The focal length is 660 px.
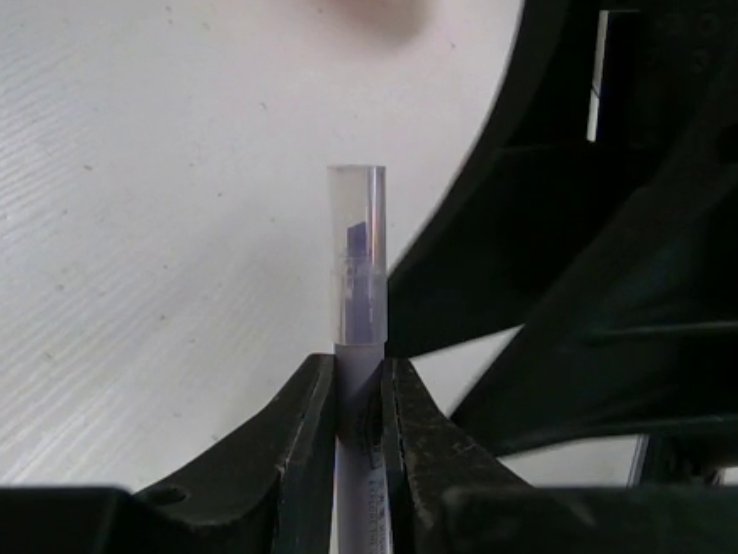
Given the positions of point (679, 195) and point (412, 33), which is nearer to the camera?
point (679, 195)

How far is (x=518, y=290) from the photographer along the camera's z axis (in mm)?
189

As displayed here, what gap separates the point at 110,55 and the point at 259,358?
0.14 m

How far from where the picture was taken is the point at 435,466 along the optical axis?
3.28 inches

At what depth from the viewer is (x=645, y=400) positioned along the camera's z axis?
5.66 inches

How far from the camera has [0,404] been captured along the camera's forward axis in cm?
21.3

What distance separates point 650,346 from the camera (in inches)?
5.48

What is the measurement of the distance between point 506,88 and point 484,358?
240 mm

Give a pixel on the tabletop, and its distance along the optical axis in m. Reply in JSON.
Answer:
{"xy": [43, 187], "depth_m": 0.243}

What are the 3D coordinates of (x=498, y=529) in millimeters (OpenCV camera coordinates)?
(6, 12, 32)

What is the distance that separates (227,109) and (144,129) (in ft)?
0.15

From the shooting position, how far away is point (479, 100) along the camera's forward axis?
0.47 m

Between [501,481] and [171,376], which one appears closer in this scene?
[501,481]

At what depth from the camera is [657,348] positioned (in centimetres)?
14.1

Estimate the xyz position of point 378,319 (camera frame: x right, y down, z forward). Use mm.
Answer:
(2, 9, 143)

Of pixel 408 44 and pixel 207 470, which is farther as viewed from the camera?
pixel 408 44

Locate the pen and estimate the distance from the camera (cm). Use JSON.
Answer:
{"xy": [357, 288], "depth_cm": 14.1}

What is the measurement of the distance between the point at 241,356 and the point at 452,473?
0.683 feet

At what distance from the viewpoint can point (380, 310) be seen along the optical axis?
144mm
